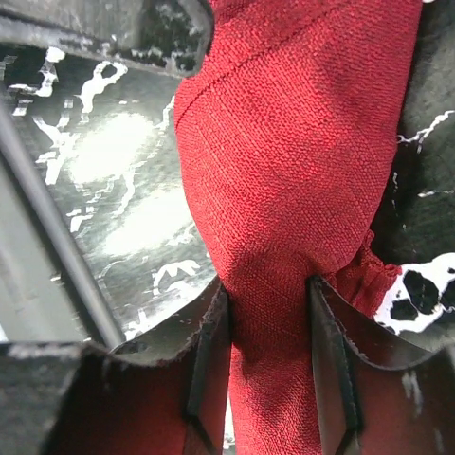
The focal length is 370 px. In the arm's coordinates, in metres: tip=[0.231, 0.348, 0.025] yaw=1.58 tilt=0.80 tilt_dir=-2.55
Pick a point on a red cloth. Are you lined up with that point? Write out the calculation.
Red cloth: at (286, 118)
Where the gripper would land, going straight down: (290, 269)
Offset right in the picture ≈ 0.022 m
Offset up in the picture ≈ 0.060 m
Picture right, in the arm's axes = (cos(yaw), sin(yaw)) = (cos(1.58), sin(1.58)) = (-0.009, 1.000)
Picture up, in the arm's axes = (-sin(yaw), cos(yaw)) = (-1.000, -0.009)
Move = offset right · picture right + offset up · picture up = 0.022 · (-0.009, 1.000) + 0.060 · (-1.000, -0.009) = (-0.060, 0.021) m
New position = tip + move = (0.231, 0.348) + (-0.060, 0.021) = (0.171, 0.369) m
Length of the move = √((-0.060)² + 0.021²) = 0.064 m
Lined up (within 0.02 m)? 0.064 ≥ 0.02, so no
